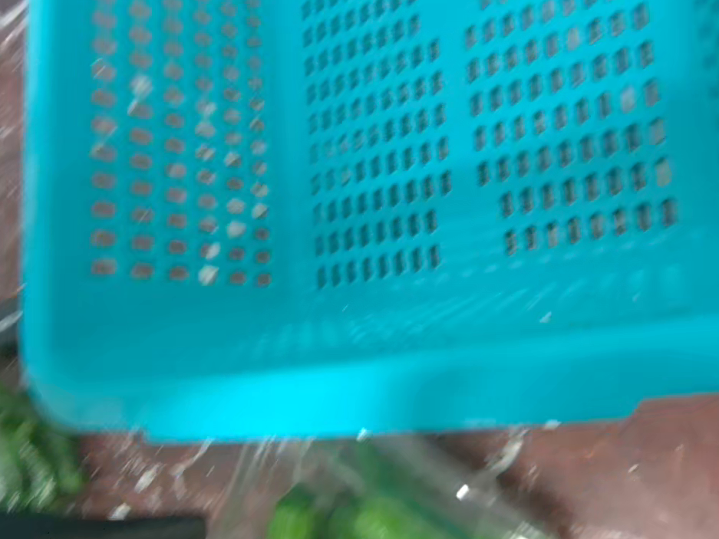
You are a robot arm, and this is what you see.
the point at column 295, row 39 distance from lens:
29cm.
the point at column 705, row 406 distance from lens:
17cm.
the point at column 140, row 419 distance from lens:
17cm.
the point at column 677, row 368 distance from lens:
9cm.
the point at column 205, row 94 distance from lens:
26cm.
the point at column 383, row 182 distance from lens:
25cm.
